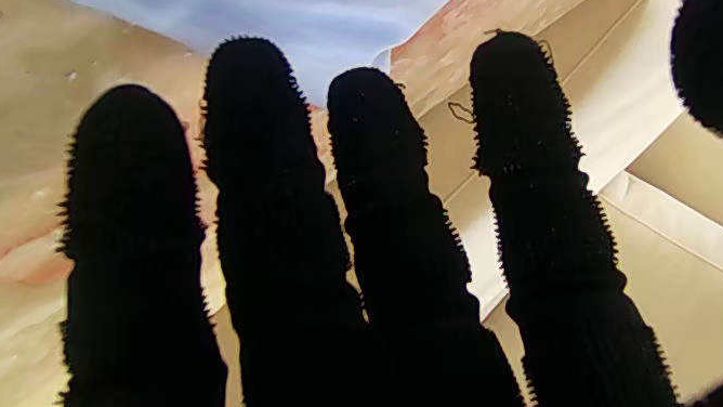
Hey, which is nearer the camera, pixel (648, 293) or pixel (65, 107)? Looks like pixel (65, 107).
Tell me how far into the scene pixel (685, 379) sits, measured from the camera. About 16.2 inches.
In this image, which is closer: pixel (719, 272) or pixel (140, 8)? Pixel (140, 8), by the look of it.
